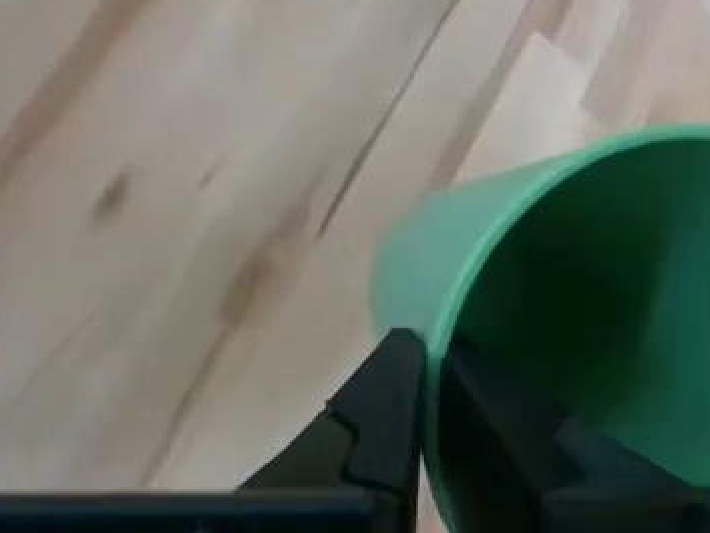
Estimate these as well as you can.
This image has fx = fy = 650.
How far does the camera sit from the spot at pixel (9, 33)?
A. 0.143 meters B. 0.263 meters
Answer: B
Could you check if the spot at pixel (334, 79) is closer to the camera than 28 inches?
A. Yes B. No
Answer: A
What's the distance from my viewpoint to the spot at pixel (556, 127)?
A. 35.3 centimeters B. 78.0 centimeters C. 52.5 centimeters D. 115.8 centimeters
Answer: A
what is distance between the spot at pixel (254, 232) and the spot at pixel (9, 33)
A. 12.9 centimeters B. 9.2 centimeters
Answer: A
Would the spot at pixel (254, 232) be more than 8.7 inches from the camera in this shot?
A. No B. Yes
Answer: B
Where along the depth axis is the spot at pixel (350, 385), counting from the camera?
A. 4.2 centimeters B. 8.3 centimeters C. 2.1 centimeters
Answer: B
